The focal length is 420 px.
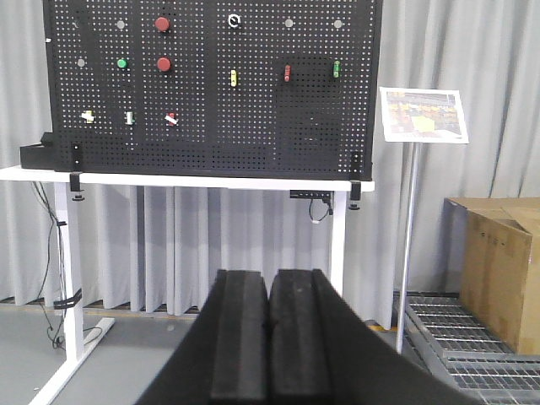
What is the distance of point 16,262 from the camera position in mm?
2172

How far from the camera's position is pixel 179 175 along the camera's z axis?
1329mm

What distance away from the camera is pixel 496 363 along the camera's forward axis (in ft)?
5.053

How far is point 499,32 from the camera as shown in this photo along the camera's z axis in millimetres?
1942

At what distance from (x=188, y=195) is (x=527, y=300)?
147.3 cm

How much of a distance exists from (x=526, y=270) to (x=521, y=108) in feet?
3.011

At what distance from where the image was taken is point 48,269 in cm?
216.2

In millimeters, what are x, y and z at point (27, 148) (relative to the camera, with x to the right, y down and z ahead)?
(-780, -134, 1356)

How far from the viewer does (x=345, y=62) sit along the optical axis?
1.247 meters

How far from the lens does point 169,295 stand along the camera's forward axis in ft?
7.051

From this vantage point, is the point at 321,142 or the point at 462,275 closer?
the point at 321,142

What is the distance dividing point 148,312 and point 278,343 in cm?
225.7

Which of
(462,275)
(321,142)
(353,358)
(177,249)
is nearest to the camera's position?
(353,358)

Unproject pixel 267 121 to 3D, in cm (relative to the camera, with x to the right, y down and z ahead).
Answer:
(-0.7, -21.2, 128.7)

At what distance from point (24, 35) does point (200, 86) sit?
1203 millimetres

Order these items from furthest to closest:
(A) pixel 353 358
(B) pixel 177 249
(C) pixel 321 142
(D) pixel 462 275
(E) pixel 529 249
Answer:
1. (B) pixel 177 249
2. (D) pixel 462 275
3. (E) pixel 529 249
4. (C) pixel 321 142
5. (A) pixel 353 358

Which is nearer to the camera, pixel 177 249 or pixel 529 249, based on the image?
pixel 529 249

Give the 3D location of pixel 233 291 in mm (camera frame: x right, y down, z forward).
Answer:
(-9, 25, 103)

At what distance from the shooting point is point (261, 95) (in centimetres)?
127.2

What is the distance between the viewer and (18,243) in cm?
216.5

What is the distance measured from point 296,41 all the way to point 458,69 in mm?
1092

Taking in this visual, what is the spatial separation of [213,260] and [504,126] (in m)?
1.594

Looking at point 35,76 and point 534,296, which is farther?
point 35,76
